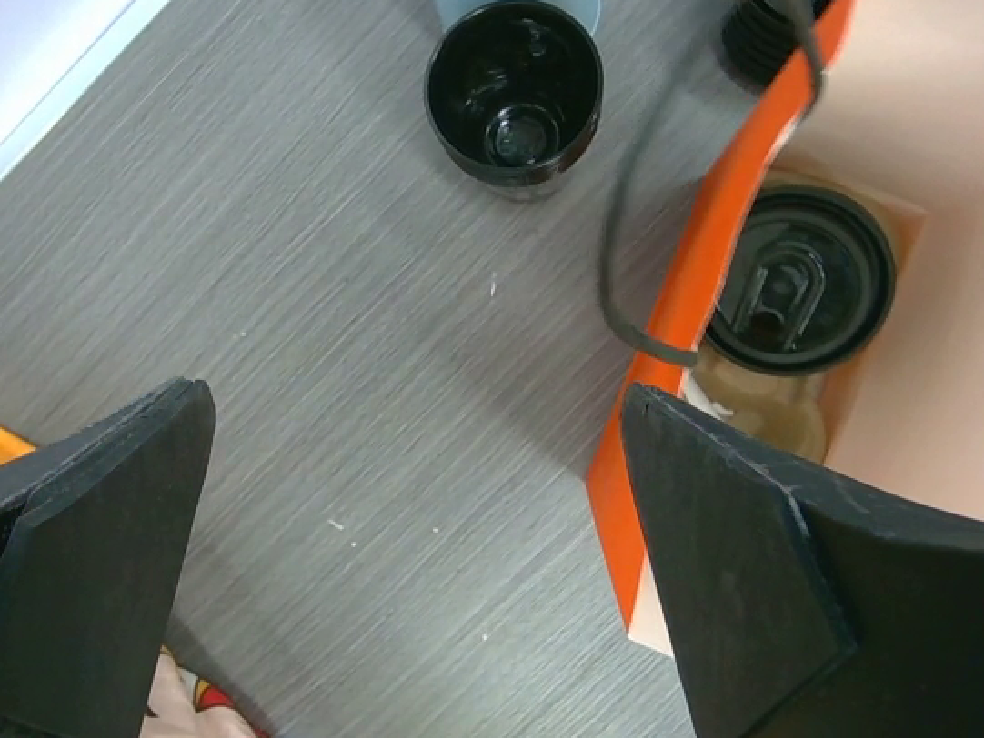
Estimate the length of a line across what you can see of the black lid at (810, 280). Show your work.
Physical size ≈ 8.3 cm
Opposite edges: (778, 374), (841, 196)
Size in pixels = sqrt((841 - 778)^2 + (374 - 196)^2) = 189 px
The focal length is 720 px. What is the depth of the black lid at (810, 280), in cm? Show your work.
Distance from the camera = focal length * physical size / size in pixels = 720 * 8.3 / 189 = 31.6 cm
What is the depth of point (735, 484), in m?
0.096
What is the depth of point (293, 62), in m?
0.511
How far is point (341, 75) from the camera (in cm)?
50.3
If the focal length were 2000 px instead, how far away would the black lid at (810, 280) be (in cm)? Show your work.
Distance from the camera = focal length * physical size / size in pixels = 2000 * 8.3 / 189 = 87.8 cm
